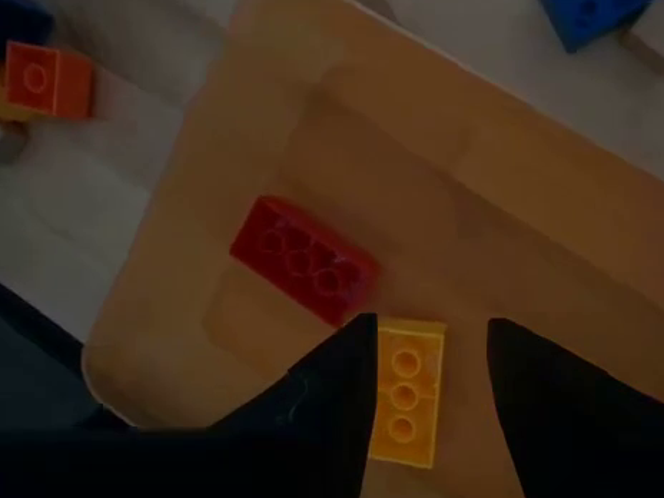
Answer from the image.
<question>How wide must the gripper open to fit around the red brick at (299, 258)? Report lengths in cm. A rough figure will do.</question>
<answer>4 centimeters</answer>
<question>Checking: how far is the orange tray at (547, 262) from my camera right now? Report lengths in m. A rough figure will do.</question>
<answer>0.22 meters</answer>
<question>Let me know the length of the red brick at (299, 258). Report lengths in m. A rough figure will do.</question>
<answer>0.07 meters</answer>
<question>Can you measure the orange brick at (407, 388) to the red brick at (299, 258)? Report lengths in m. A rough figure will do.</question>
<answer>0.08 meters</answer>
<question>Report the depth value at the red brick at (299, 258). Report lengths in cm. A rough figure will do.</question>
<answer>22 centimeters</answer>
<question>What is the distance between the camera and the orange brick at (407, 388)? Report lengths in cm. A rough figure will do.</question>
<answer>21 centimeters</answer>
